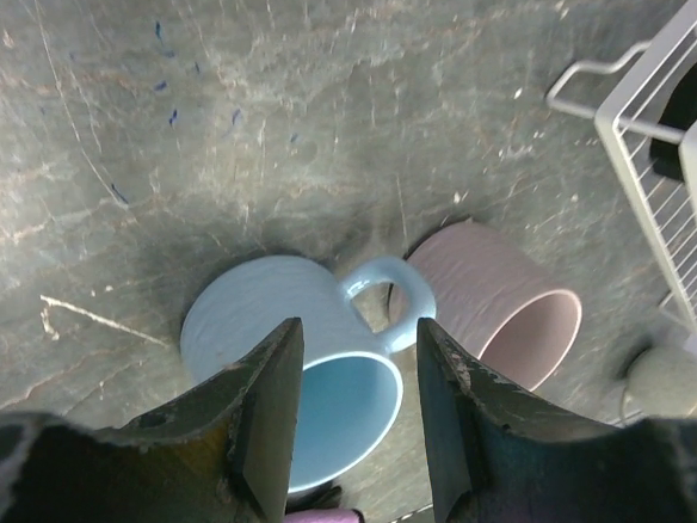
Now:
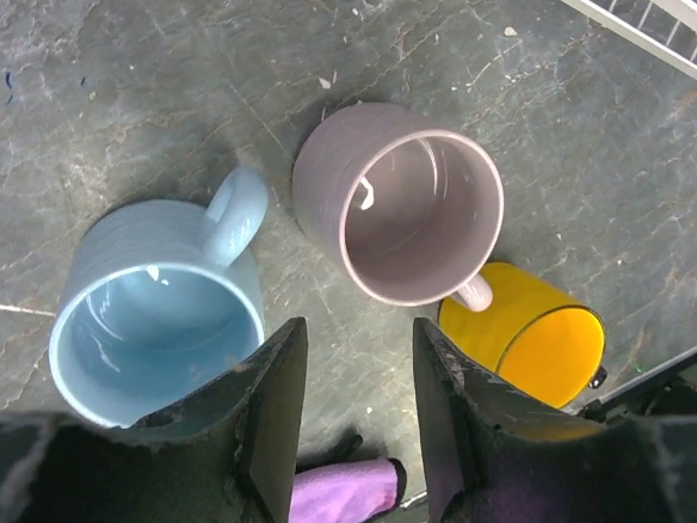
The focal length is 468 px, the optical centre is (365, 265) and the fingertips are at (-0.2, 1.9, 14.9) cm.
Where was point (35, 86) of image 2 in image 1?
[254, 128]
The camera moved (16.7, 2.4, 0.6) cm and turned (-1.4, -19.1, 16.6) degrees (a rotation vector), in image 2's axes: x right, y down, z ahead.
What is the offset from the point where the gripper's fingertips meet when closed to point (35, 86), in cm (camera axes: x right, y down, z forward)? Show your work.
In image 1: (254, 128)
Lens distortion: small
Without the rotation = (254, 128) rotated by (1.4, 19.1, -16.6) degrees = (375, 135)
Disparity in x = 375 − 35 = 340 px
Pixels from centre = 375 − 365 = 10 px
Depth = (focal length × move right − pixels from centre × move ahead) ÷ disparity = (468 × 16.7 − 10 × 0.6) ÷ 340 = (7815.6 − 6) ÷ 340 = 7809.6 ÷ 340 = 23.0 cm
Right of the camera ≈ -16.5 cm
Down from the camera ≈ -8.9 cm
Offset = (right, down, depth) − fingertips = (-16.5, -8.9, 23.0) − (-0.2, 1.9, 14.9) = (-16.3, -10.8, 8.1) cm
Between the fingers? no
